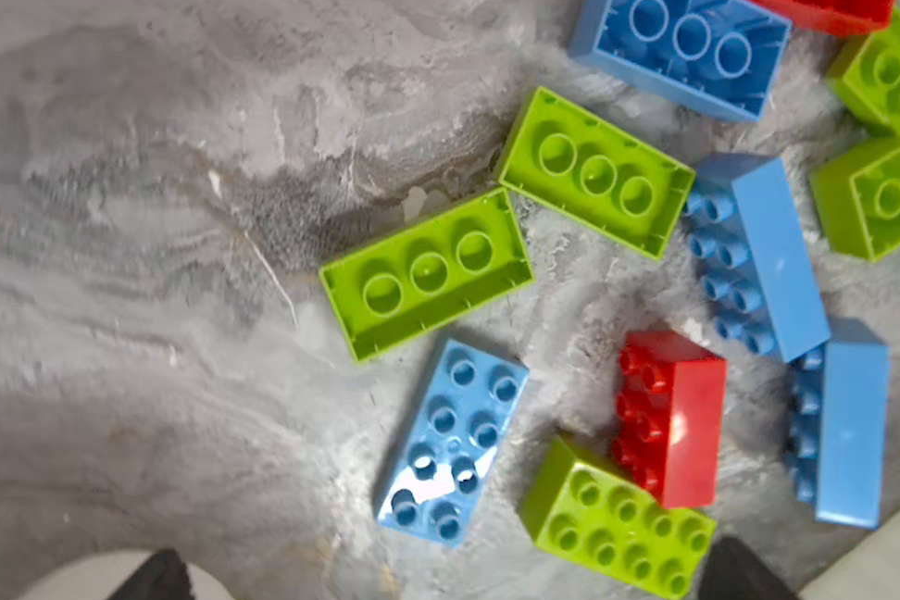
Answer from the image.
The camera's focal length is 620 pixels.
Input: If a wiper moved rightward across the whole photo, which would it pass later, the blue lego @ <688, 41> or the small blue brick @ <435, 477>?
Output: the blue lego
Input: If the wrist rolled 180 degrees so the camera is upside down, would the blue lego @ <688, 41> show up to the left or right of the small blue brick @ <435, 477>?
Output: left
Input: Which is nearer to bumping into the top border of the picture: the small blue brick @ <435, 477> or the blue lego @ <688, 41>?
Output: the blue lego
